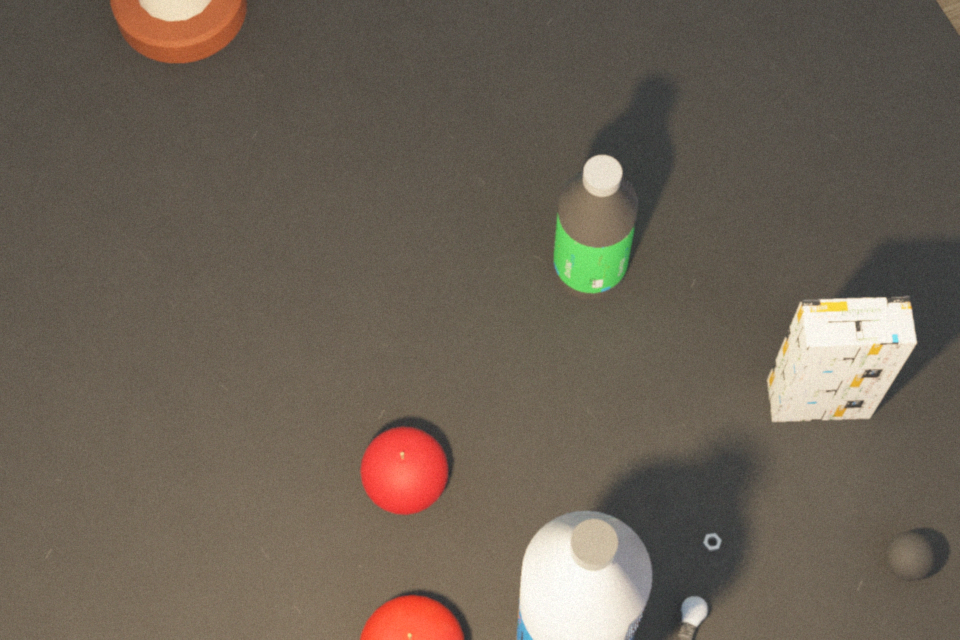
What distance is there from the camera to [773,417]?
55.92 inches

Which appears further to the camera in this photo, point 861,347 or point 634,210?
point 634,210

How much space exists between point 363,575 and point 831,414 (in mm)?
414

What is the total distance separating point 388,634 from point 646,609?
0.724 feet

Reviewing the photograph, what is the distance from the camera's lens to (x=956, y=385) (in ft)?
4.726

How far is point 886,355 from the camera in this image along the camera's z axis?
51.01 inches

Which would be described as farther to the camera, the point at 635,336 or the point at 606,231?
the point at 635,336

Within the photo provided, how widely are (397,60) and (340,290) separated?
0.239 meters

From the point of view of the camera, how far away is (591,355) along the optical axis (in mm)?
1452

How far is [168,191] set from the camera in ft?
4.972

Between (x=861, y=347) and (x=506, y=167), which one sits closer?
(x=861, y=347)

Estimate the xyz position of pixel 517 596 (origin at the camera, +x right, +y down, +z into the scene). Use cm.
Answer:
(3.1, 22.5, 136.9)

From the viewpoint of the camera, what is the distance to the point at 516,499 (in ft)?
4.597

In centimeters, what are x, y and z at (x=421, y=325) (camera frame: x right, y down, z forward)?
(-5.1, 0.5, 146.3)

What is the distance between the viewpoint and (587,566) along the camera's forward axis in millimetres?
1066

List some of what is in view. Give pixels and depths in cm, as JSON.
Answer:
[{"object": "bulb", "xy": [692, 616], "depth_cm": 134.4}, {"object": "bottle", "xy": [594, 230], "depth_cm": 135.6}]

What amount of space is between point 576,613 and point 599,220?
0.366m

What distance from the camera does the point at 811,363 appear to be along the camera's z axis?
4.283 feet
